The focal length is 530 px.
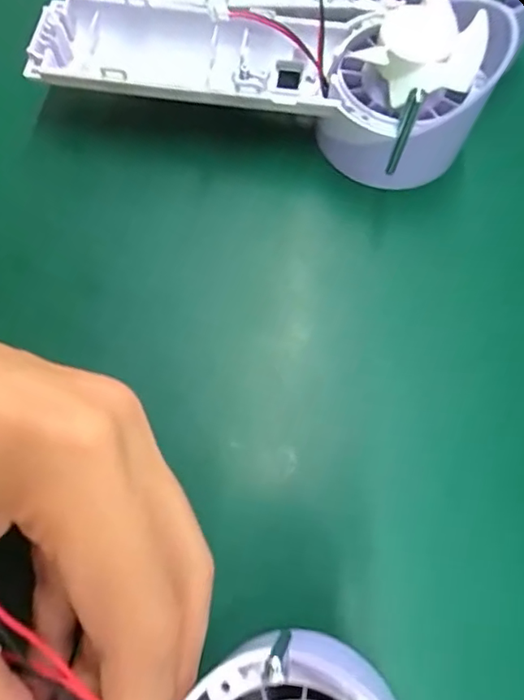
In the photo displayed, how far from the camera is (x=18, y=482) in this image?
10.8cm

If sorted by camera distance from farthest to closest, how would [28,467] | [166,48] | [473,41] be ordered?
[166,48] > [473,41] > [28,467]

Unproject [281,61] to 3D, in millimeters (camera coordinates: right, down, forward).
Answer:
(8, -117, 215)

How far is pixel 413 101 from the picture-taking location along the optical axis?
0.181m

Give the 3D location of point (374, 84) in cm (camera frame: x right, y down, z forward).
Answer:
(4.2, -10.0, 19.9)

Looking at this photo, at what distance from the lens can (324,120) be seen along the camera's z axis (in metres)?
0.207

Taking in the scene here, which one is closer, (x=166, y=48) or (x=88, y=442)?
(x=88, y=442)

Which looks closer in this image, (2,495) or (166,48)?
(2,495)

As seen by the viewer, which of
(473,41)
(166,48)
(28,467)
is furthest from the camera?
(166,48)

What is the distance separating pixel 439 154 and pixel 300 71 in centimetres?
6.5

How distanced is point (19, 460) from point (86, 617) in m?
0.036

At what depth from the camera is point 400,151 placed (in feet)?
0.658

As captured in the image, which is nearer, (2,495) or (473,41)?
(2,495)

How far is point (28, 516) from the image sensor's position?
0.110m

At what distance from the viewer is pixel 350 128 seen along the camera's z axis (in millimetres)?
199

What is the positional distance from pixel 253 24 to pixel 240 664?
213 mm

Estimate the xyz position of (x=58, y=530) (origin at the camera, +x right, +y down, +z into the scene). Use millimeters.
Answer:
(-42, 37, 110)

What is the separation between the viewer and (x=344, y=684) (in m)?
0.128

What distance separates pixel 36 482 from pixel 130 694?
49 millimetres

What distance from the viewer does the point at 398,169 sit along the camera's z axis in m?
0.209

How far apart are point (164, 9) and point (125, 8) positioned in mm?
16

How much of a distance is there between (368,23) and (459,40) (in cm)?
4.2

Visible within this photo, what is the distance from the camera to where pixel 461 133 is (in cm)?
20.1
